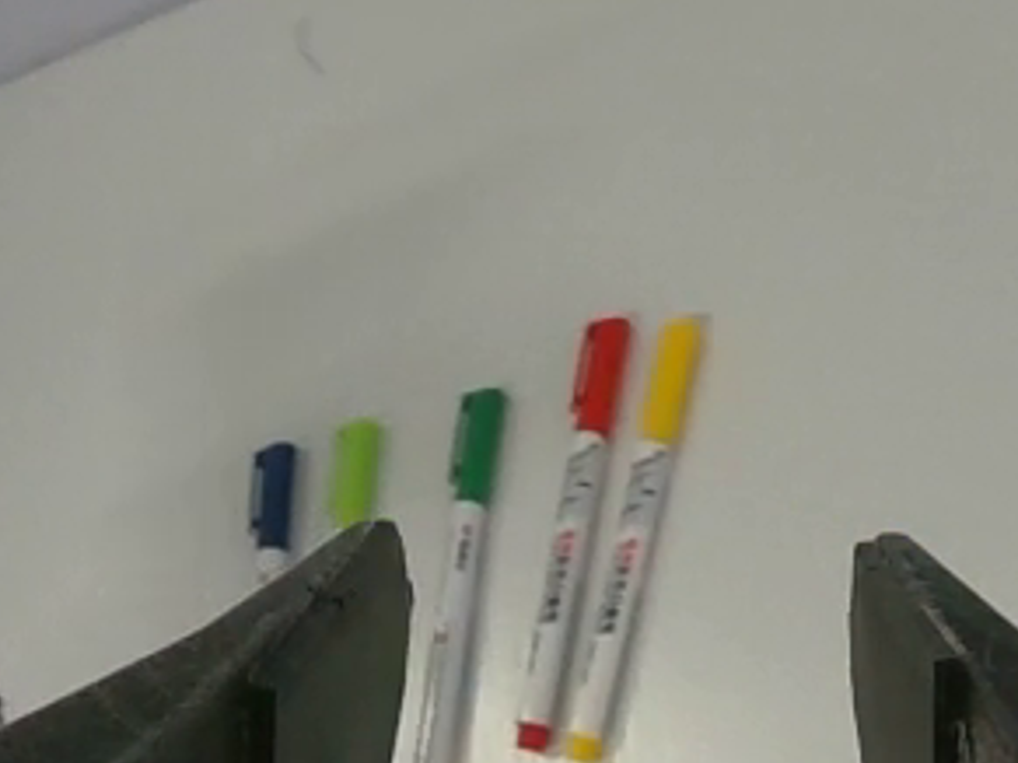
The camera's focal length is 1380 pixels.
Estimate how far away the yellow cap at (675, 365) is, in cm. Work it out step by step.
Actual span ≈ 4.2 cm
Edge pixels: (658, 438), (687, 316)
Span in the image = √((687 − 658)² + (438 − 316)²) = 125 px
Depth = focal length × actual span ÷ span in the image = 1380 × 4.2 ÷ 125 = 46.4 cm
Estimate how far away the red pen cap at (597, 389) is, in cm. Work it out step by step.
Actual span ≈ 3.8 cm
Edge pixels: (590, 428), (612, 318)
Span in the image = √((612 − 590)² + (428 − 318)²) = 112 px
Depth = focal length × actual span ÷ span in the image = 1380 × 3.8 ÷ 112 = 46.8 cm
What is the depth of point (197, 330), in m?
0.552
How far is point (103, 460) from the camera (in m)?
0.547
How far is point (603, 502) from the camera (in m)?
0.442
